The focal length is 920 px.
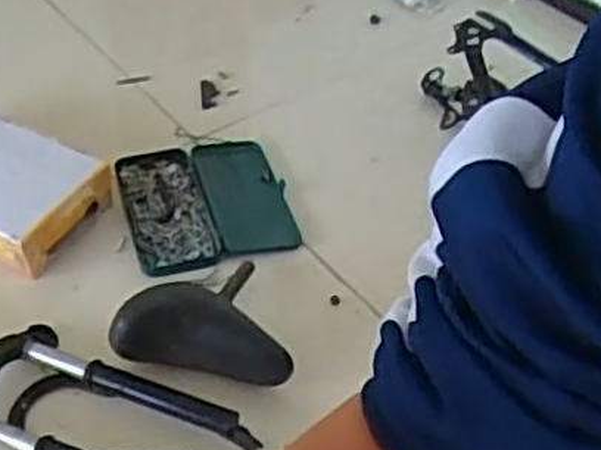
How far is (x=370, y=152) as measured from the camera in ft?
4.98

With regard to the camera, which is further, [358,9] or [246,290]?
[358,9]

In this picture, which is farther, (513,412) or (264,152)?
(264,152)

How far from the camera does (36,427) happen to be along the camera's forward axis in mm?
1107

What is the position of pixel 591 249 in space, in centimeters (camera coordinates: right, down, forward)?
(9.5, 0.8, 31.5)

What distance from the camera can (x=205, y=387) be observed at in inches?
45.35

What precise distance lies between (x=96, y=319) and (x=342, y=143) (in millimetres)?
518

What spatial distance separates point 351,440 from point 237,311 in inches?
30.29

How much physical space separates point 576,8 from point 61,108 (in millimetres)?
1063

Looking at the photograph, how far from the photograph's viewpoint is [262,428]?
112.8cm

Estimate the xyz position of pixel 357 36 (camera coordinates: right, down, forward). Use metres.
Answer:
(0.109, -0.368, 1.802)

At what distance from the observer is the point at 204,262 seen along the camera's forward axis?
132.4 centimetres

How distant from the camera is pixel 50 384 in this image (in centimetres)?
113.9

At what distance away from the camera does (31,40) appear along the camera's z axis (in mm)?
1723

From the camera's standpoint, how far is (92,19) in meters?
1.77

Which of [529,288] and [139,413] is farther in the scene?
[139,413]

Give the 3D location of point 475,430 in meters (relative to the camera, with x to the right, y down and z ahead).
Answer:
(0.067, 0.080, 0.367)

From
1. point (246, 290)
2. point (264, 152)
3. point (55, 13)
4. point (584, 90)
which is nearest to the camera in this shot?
point (584, 90)

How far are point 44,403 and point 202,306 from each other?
230 millimetres

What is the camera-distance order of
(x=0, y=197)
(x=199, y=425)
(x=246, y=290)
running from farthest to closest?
(x=0, y=197)
(x=246, y=290)
(x=199, y=425)

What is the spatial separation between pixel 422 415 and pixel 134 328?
78.1 centimetres

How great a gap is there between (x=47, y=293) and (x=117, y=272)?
110mm

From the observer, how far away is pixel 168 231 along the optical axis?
1.37 meters
